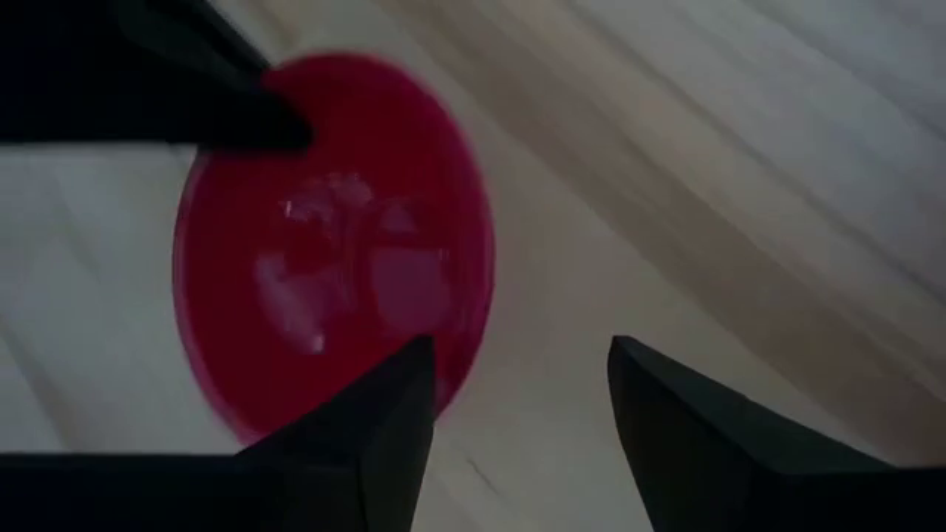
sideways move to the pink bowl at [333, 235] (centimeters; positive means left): +6
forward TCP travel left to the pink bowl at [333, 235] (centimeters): 6
